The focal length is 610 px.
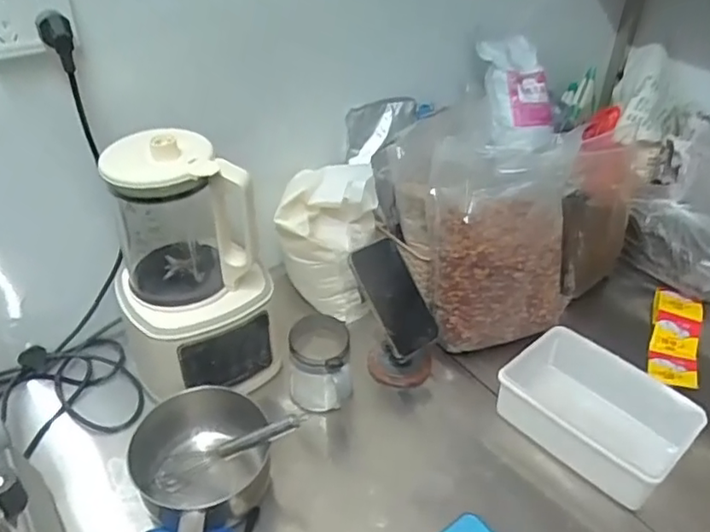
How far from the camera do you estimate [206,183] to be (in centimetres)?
67.3

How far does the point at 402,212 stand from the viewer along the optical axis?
0.947m

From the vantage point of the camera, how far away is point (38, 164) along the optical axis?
0.739m

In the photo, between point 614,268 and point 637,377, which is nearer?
point 637,377

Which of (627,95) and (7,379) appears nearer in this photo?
(7,379)

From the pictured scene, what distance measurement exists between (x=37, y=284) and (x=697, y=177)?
1.051m

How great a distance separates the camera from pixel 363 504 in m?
0.744

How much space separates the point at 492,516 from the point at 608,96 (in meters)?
0.994

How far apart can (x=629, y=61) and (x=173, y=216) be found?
103.9 cm

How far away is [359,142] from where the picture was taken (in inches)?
40.33

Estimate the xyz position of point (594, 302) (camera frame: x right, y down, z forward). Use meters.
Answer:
(0.408, 0.062, 1.038)

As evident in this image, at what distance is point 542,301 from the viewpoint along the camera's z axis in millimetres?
890

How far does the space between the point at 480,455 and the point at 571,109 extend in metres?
0.701

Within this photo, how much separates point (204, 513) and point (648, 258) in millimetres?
814

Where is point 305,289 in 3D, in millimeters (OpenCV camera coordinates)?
(-78, 37, 962)

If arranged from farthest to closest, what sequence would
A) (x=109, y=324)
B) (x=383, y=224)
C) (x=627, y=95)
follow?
(x=627, y=95)
(x=383, y=224)
(x=109, y=324)

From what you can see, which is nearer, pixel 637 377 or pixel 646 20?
pixel 637 377

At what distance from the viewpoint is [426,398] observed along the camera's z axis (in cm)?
90.1

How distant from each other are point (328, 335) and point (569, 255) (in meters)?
0.408

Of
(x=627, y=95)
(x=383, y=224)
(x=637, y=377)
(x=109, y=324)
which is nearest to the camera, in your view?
(x=637, y=377)

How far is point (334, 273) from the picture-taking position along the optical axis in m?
0.926

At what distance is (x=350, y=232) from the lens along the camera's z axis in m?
0.948

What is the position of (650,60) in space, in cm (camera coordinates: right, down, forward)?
(61.1, -42.6, 125.9)
